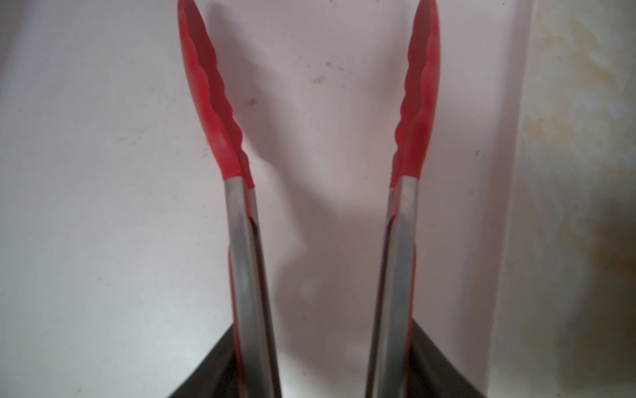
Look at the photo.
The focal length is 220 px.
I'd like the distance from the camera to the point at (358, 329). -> Roughly 118 millimeters.
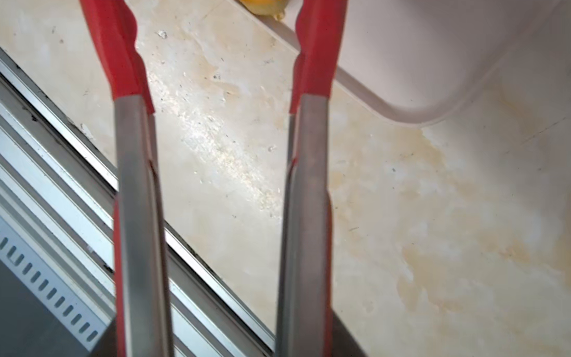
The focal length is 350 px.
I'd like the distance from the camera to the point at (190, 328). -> Roughly 320 millimeters.
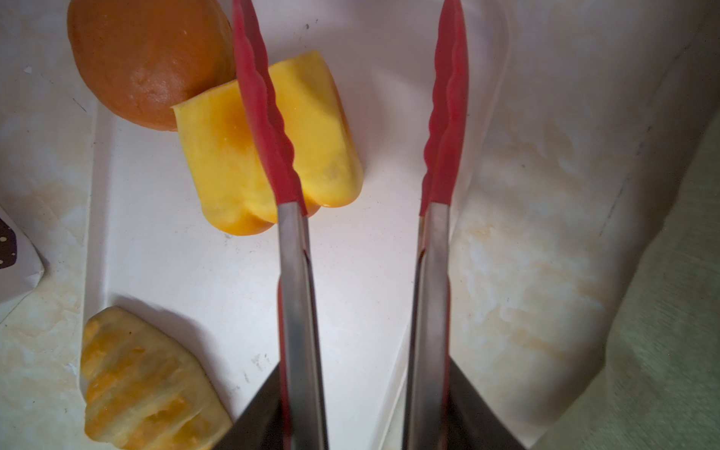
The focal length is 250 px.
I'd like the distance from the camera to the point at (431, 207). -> Roughly 77 millimeters.
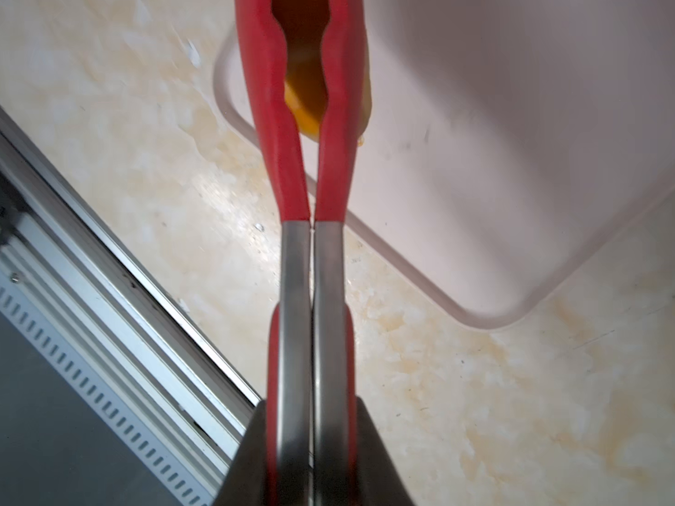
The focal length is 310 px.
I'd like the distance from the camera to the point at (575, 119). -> Roughly 205 millimeters.
